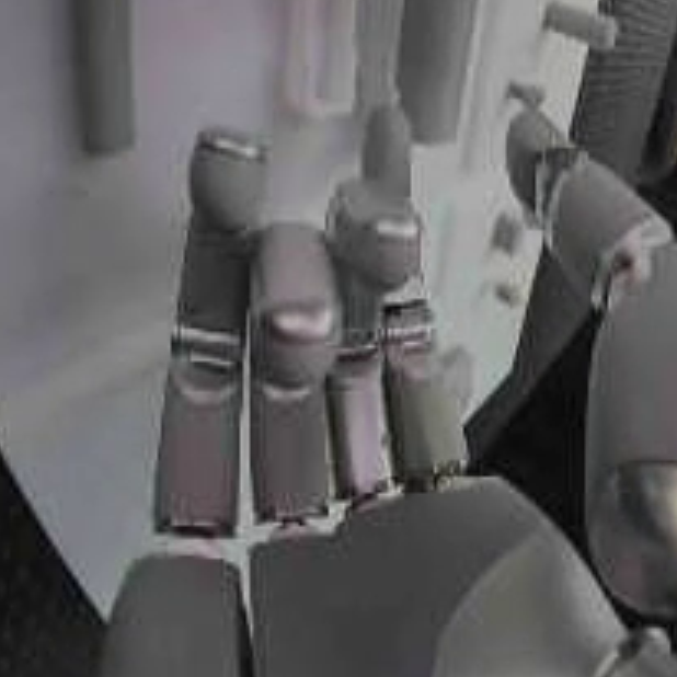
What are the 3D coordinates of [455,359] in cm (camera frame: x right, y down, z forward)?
(8.1, 1.3, 30.3)

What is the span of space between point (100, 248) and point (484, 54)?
18.3 cm

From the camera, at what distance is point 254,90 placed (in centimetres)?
13.2

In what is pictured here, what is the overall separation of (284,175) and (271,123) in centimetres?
1.8

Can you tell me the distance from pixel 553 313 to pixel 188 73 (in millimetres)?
510

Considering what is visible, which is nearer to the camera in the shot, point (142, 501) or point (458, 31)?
point (458, 31)

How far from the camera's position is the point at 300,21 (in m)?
0.125

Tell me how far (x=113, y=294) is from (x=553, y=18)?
241mm

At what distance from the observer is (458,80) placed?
0.477 feet

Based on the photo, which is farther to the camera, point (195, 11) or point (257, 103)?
point (257, 103)

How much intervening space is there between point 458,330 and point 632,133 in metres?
0.397

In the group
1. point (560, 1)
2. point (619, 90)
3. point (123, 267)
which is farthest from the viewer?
point (619, 90)

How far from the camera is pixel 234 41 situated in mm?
120

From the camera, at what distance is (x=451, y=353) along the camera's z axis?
304mm

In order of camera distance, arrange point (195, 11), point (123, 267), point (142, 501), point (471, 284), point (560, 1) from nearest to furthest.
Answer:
point (195, 11) → point (123, 267) → point (142, 501) → point (560, 1) → point (471, 284)

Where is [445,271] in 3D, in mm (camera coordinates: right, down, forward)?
(65, -33, 262)

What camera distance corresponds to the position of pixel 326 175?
0.168 metres

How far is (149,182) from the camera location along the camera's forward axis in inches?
4.95

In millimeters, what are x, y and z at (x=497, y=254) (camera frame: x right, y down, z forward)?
(117, -48, 307)

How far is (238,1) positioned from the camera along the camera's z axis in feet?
0.375

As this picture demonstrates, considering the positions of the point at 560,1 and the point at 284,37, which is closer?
the point at 284,37

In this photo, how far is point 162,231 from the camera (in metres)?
0.136

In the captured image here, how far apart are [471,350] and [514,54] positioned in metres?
0.197
